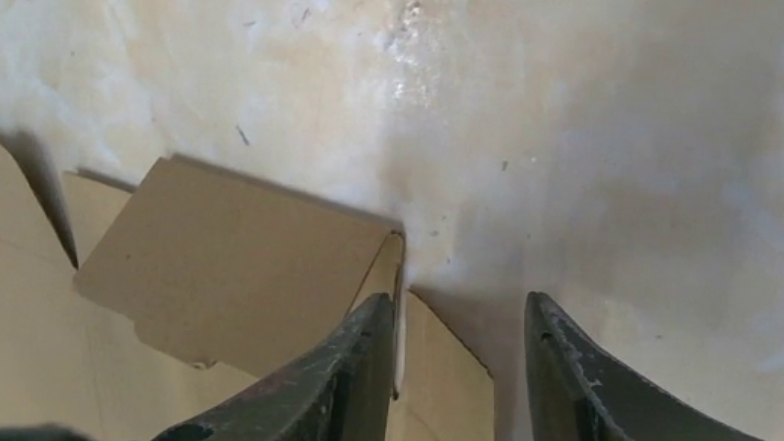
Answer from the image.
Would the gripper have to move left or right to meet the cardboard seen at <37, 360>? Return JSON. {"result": "left"}
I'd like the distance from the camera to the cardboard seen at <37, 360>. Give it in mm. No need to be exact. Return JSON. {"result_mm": 286}
